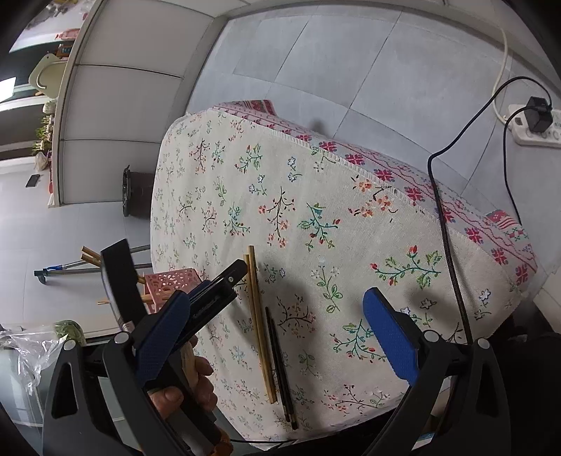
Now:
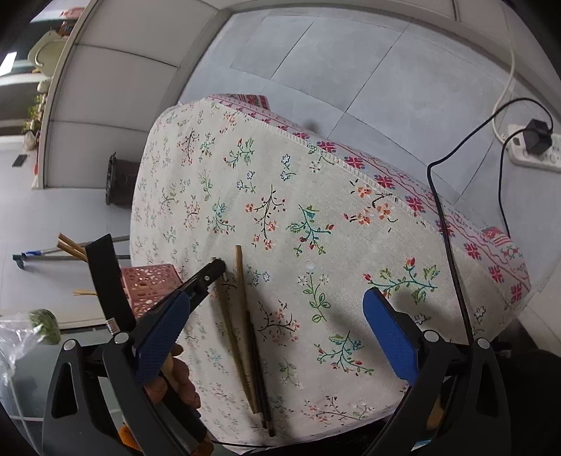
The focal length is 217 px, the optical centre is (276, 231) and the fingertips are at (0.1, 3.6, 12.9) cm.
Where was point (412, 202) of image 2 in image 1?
[412, 192]
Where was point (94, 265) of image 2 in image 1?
[111, 271]
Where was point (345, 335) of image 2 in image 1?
[358, 324]
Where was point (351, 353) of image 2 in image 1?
[364, 341]
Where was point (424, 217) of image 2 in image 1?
[424, 205]
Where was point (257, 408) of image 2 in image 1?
[280, 402]
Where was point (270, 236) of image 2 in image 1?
[283, 235]
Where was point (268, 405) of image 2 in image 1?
[290, 398]
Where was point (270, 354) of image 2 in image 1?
[290, 347]
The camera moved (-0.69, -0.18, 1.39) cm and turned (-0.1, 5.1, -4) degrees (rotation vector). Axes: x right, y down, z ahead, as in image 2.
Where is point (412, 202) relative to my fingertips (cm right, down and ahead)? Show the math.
In image 1: (412, 192)
Lens distortion: large, but it mostly cancels out here
Without the rotation = (412, 192) rotated by (0.1, -5.1, 4) degrees = (389, 202)
Parallax in x = 389 − 412 = -23 px
Pixels from centre = 389 − 276 = 113 px
Depth = (focal length × move right − pixels from centre × move ahead) / parallax = (217 × (-0.69) − 113 × 1.39) / (-23) = (-149.73 − 157.07) / (-23) = -306.8 / (-23) = 13.3 cm
Right of the camera ≈ 9.8 cm
Down from the camera ≈ -2.1 cm
Offset = (right, down, depth) − fingertips = (9.8, -2.1, 13.3) − (0.1, 3.6, 12.9) = (9.7, -5.7, 0.4) cm
Would closing now pinch that exact spot? no
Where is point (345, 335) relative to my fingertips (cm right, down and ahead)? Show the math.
In image 1: (358, 324)
Lens distortion: large, but it mostly cancels out here
Without the rotation = (358, 324) rotated by (0.1, -5.1, 4) degrees = (330, 326)
Parallax in x = 330 − 345 = -15 px
Pixels from centre = 330 − 276 = 54 px
Depth = (focal length × move right − pixels from centre × move ahead) / parallax = (217 × (-0.69) − 54 × 1.39) / (-15) = (-149.73 − 75.06) / (-15) = -224.79 / (-15) = 15.0 cm
Right of the camera ≈ 5.4 cm
Down from the camera ≈ 8.2 cm
Offset = (right, down, depth) − fingertips = (5.4, 8.2, 15.0) − (0.1, 3.6, 12.9) = (5.3, 4.6, 2.1) cm
Would closing now pinch that exact spot? no
